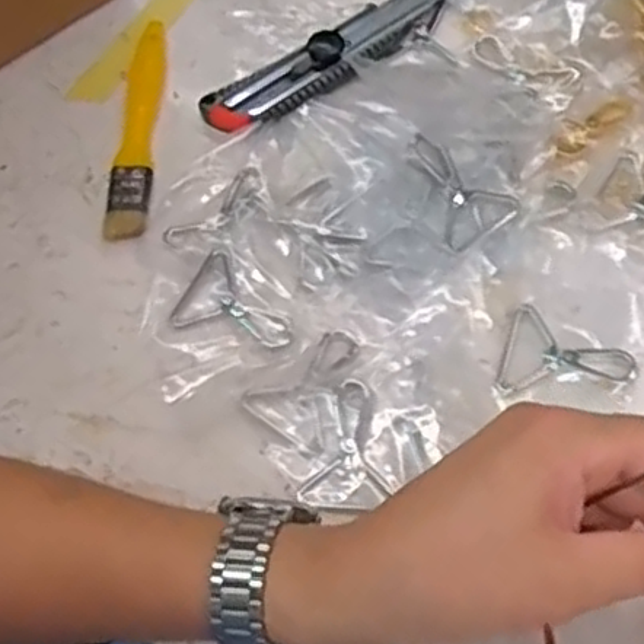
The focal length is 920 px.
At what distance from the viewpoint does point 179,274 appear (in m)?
0.488

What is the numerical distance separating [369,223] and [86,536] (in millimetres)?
212

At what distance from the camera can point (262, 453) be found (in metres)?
0.441

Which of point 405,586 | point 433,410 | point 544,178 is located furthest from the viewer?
point 544,178

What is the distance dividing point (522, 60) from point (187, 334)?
24.5 cm

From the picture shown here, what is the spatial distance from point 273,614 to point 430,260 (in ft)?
0.664

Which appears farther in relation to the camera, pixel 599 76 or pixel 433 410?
pixel 599 76

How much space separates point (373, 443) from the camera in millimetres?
441

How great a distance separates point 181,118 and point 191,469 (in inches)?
8.42

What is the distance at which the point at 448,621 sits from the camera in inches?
12.59

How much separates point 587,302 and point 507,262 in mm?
45

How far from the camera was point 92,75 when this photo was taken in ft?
1.824

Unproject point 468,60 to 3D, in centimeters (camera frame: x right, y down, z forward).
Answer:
(8.5, -15.2, 53.4)

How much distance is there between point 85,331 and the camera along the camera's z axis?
0.477m

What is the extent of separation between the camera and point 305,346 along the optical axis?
46.2cm

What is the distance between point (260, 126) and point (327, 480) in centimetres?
20.3

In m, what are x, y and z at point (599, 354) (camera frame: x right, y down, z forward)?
(0.135, 0.016, 0.445)

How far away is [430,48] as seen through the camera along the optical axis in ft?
1.775

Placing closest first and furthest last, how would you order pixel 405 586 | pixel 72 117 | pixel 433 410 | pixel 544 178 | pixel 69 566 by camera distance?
pixel 405 586, pixel 69 566, pixel 433 410, pixel 544 178, pixel 72 117

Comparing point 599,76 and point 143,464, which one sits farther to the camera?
point 599,76

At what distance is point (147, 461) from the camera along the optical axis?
445 millimetres

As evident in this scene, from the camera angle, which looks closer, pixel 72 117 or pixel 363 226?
pixel 363 226

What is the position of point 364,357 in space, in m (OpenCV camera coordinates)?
(0.021, 0.018, 0.457)
